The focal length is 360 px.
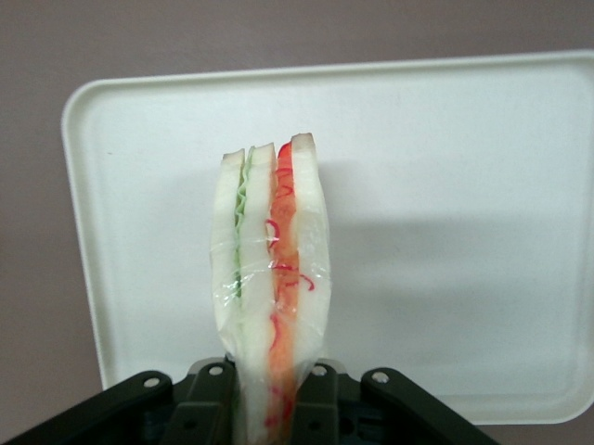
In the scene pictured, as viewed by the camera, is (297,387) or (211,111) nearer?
(297,387)

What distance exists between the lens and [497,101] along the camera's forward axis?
0.805 ft

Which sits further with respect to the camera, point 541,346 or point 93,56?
point 541,346

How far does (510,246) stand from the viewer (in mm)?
262

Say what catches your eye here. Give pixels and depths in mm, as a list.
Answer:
- sandwich (271, 279): 136 mm
- tray (445, 233): 262 mm

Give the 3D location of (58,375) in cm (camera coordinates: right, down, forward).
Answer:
(-20.1, 12.4, 29.7)

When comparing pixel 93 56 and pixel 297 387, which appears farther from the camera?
pixel 93 56

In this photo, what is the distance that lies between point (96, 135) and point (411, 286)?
0.257 meters

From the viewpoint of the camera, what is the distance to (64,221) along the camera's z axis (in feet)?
0.900

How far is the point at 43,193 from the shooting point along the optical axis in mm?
271

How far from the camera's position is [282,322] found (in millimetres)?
126

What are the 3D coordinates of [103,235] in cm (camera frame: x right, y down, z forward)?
(-14.9, 0.7, 27.3)

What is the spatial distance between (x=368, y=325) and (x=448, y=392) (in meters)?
0.086

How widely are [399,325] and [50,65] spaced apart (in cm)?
31.8

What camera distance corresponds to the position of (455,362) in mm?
279

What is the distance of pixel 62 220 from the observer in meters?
0.274

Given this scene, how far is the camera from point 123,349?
28.9 cm

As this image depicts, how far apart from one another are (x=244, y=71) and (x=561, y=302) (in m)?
0.286
